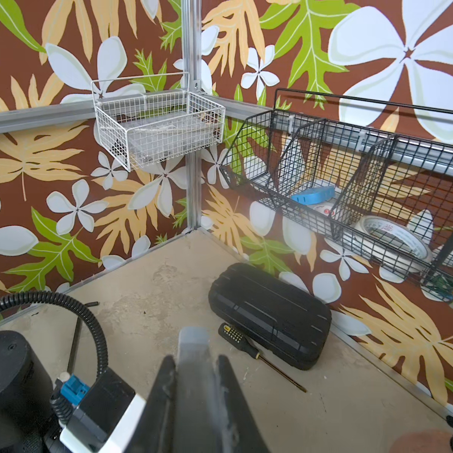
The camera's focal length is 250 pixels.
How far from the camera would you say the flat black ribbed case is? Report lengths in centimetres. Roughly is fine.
The camera is 53 centimetres from the flat black ribbed case.
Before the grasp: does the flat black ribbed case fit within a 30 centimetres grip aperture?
yep
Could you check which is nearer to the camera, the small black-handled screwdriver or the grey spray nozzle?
Should be the grey spray nozzle.
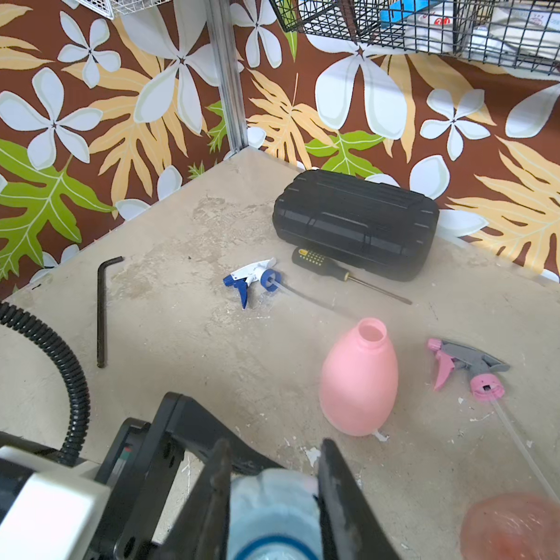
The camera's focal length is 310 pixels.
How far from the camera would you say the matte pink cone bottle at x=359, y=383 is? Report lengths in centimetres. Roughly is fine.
The camera is 29 centimetres from the matte pink cone bottle at x=359, y=383.
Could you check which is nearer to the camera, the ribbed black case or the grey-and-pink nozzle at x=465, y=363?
Should be the grey-and-pink nozzle.
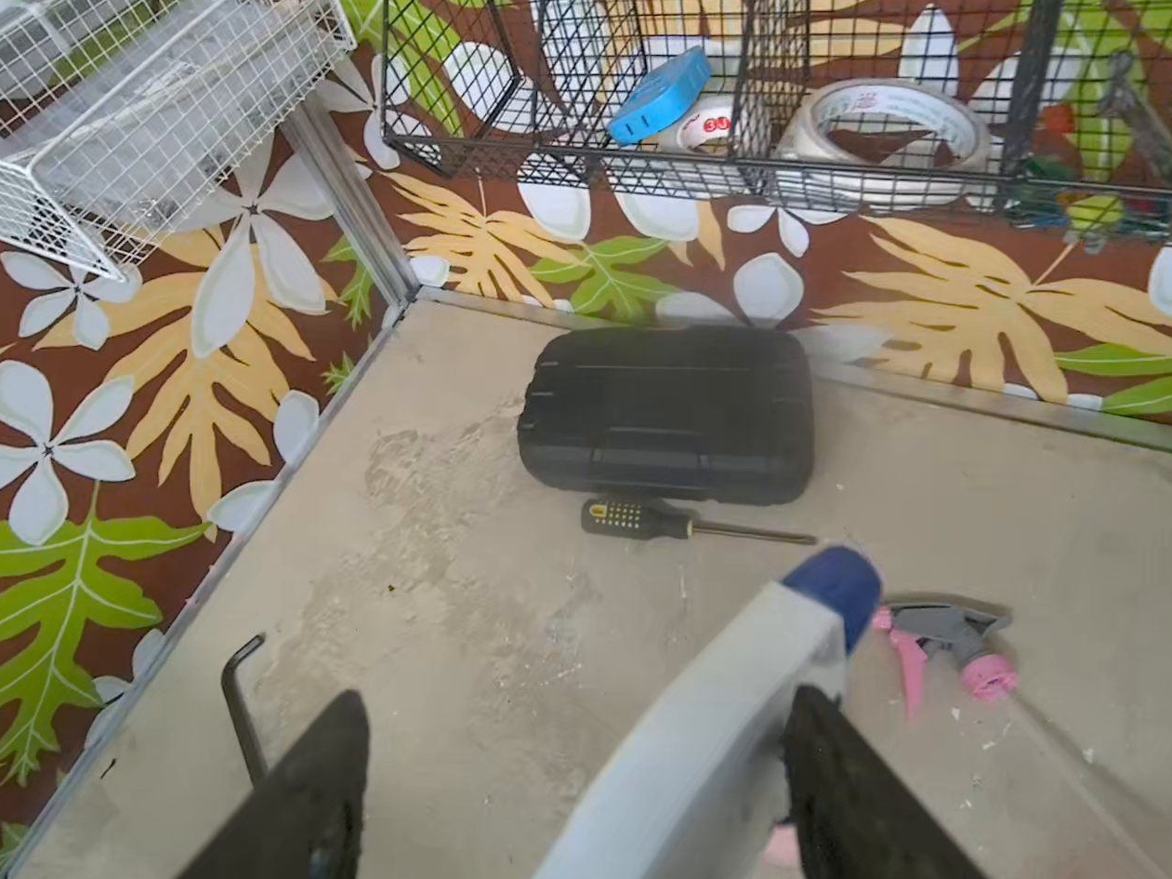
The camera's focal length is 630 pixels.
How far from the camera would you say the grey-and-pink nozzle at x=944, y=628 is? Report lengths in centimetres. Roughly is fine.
The camera is 43 centimetres from the grey-and-pink nozzle at x=944, y=628.
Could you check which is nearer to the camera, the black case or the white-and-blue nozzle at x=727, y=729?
Should be the white-and-blue nozzle.
